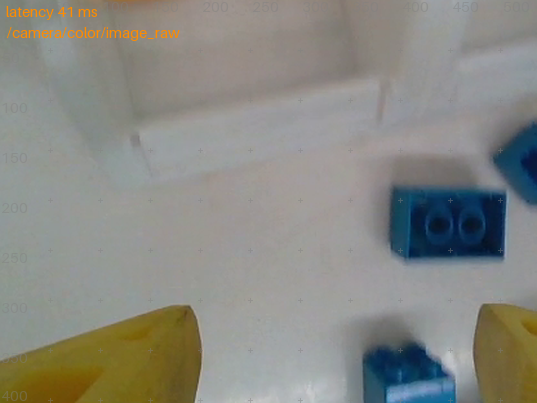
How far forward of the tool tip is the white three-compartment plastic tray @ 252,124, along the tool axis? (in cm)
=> Roughly 9.9 centimetres.
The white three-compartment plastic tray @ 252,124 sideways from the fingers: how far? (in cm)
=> Left 3.0 centimetres.
